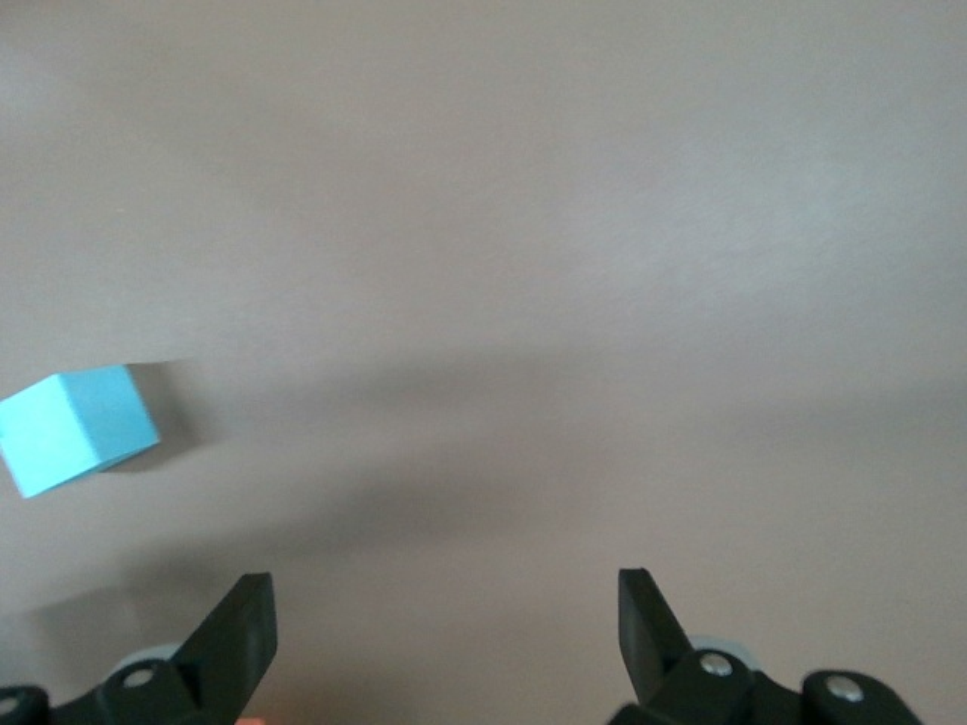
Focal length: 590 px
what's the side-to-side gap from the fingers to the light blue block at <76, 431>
Left by 24.0 cm.
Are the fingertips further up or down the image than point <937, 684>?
Up.
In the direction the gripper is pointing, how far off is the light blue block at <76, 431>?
19.6 cm.
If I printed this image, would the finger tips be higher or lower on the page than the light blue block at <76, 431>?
Lower.
